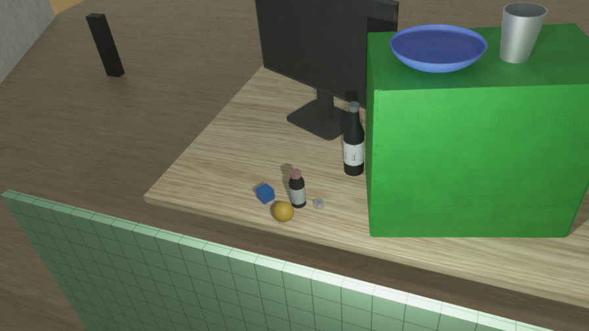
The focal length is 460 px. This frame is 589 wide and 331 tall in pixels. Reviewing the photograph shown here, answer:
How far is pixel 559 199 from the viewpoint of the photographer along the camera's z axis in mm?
1058

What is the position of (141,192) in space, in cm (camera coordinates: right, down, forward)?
(-88.5, 15.8, 267.7)

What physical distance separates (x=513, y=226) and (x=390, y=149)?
387mm

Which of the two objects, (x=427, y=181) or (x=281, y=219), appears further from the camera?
(x=281, y=219)

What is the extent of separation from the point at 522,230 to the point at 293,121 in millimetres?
806

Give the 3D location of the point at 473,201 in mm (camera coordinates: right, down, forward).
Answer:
(419, 85, 1082)

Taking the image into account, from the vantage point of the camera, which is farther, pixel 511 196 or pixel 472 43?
pixel 511 196

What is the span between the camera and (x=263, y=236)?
2.33 m

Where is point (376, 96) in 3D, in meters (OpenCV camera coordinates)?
(0.165, -0.138, 0.929)

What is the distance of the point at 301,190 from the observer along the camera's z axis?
4.102 ft

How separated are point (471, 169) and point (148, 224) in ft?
6.19

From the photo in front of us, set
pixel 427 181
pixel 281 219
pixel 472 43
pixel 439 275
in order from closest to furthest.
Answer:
pixel 472 43 → pixel 427 181 → pixel 281 219 → pixel 439 275

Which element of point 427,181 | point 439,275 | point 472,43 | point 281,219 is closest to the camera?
point 472,43

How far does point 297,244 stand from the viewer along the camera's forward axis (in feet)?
7.46

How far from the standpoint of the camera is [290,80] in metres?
1.87

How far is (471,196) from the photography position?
1.07 meters

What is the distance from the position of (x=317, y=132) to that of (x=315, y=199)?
339mm

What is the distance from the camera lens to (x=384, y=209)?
1.12m

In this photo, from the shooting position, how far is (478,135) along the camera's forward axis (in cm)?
96.5

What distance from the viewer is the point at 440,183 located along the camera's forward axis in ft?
3.46

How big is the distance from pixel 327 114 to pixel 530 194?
731 mm

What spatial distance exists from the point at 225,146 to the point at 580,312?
61.80 inches
